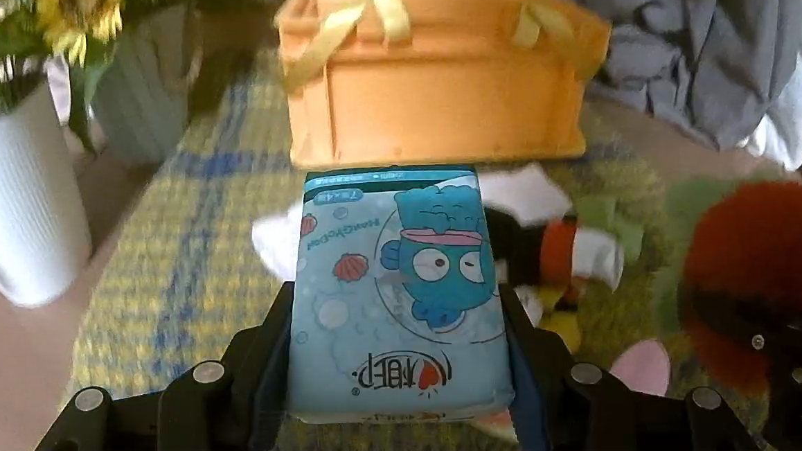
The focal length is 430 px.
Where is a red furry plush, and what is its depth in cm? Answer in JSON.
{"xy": [753, 246], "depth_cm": 10.1}
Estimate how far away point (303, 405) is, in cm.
8.5
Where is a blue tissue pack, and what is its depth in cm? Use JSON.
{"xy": [395, 327], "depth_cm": 9.4}
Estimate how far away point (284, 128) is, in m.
0.451
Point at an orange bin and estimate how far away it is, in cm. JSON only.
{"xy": [399, 71], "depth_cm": 34.0}
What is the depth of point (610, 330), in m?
0.243
